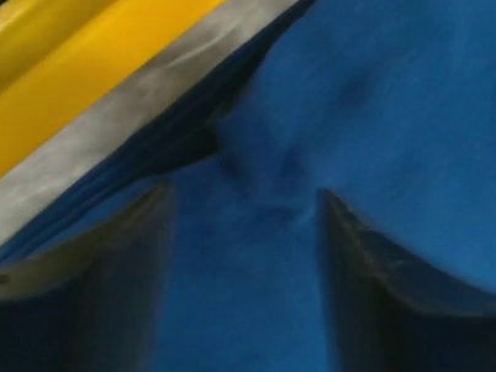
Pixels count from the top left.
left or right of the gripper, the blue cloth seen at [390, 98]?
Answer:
right
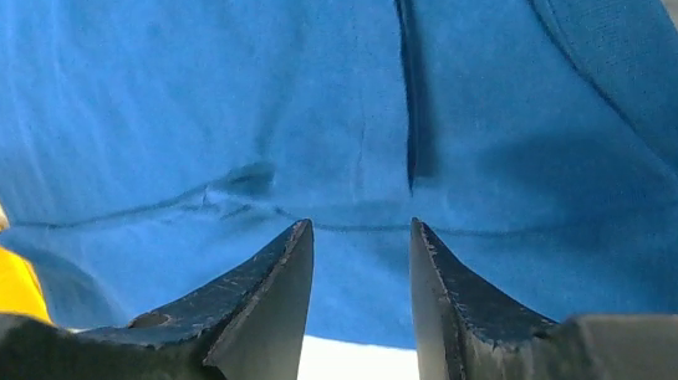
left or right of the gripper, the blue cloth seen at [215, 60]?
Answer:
left
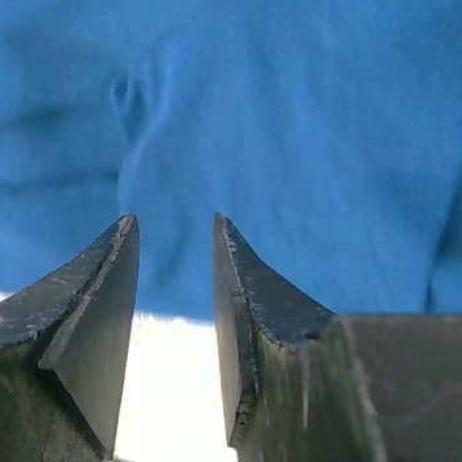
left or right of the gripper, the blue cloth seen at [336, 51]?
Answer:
right
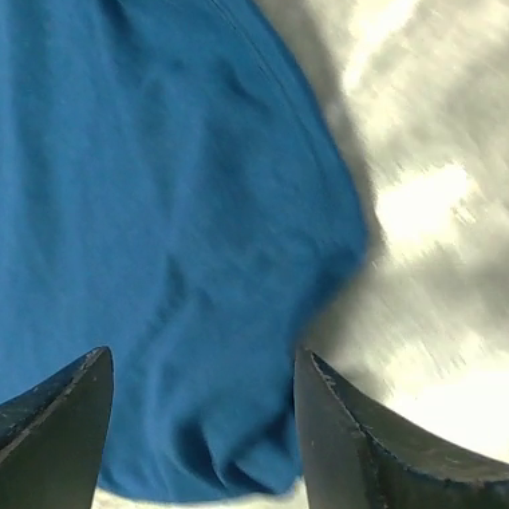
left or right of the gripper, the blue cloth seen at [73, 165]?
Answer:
left
